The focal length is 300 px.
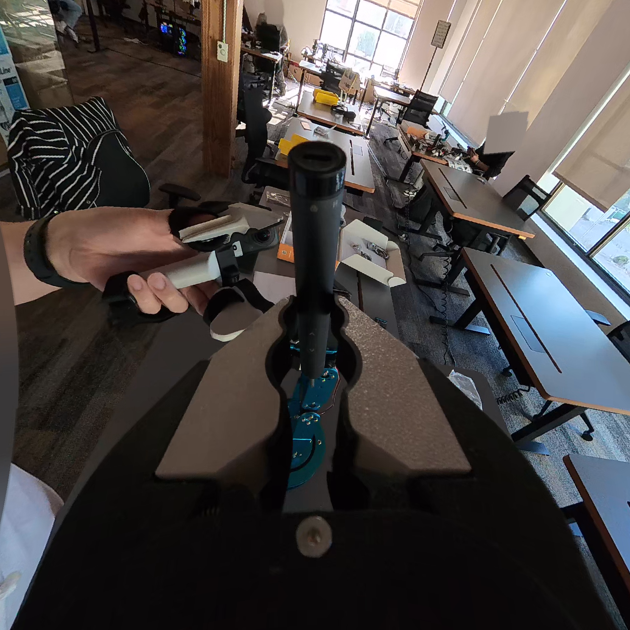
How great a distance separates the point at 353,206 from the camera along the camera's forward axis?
12.507ft

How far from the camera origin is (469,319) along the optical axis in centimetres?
250.1

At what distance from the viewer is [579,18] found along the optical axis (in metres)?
4.169

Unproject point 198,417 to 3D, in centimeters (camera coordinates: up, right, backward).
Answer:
(-2.6, -2.9, -7.5)

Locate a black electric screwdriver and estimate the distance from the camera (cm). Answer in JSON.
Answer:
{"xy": [316, 237], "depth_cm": 10.5}

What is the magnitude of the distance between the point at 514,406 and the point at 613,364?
68.1 centimetres

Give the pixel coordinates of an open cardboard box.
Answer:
(369, 252)

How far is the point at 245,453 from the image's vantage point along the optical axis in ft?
0.218

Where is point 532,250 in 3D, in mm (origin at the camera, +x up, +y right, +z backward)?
(866, 2932, -4101)

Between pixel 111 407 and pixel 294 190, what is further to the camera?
pixel 111 407

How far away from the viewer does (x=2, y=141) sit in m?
2.485

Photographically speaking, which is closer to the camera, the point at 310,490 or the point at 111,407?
the point at 310,490

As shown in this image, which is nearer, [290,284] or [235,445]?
[235,445]

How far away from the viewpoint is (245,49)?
16.804 feet

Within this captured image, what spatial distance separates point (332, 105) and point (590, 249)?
3561 millimetres

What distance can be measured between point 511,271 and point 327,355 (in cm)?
231.4

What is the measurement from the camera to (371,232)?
66.25 inches

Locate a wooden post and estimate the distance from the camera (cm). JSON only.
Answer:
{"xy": [219, 68], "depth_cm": 279.5}

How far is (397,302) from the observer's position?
264.0cm

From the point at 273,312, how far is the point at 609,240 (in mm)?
4774
